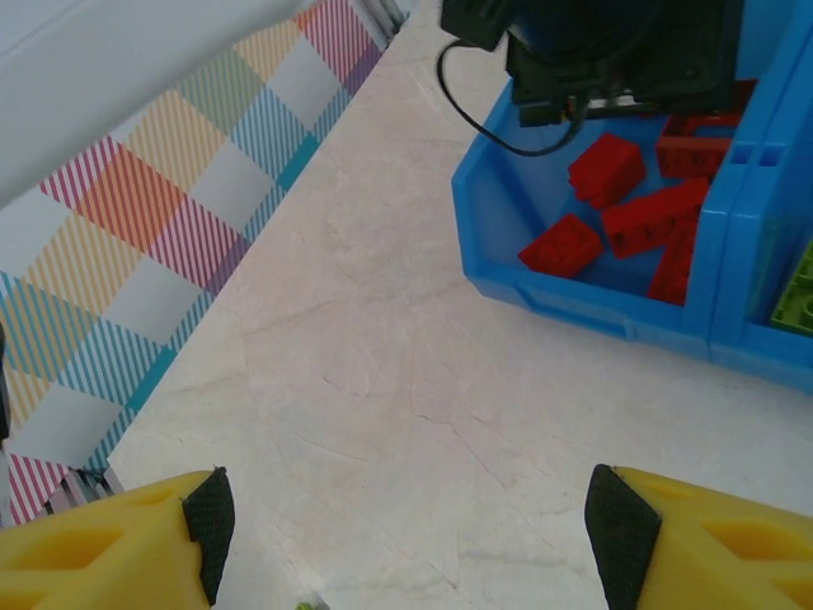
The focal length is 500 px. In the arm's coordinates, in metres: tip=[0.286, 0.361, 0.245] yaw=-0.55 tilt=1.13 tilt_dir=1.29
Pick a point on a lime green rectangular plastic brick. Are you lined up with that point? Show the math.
Lime green rectangular plastic brick: at (792, 317)
Where the gripper would land if it went straight down: (628, 590)
Gap right in the image: about 0.114 m
Gap up in the image: about 0.116 m
Image right, in the arm's axes = (cos(yaw), sin(yaw)) = (cos(-0.55), sin(-0.55)) = (0.853, -0.523)
Image up, in the arm's axes = (-sin(yaw), cos(yaw)) = (0.523, 0.853)
Move = gap right * image right + gap up * image up = 0.114 * (0.853, -0.523) + 0.116 * (0.523, 0.853) = (0.158, 0.039) m
Goal = tip + move = (0.286, 0.361) + (0.158, 0.039) = (0.444, 0.400) m
Length of the move = sqrt(0.158^2 + 0.039^2) = 0.163 m
Lined up (within 0.02 m)? 0.163 >= 0.02, so no
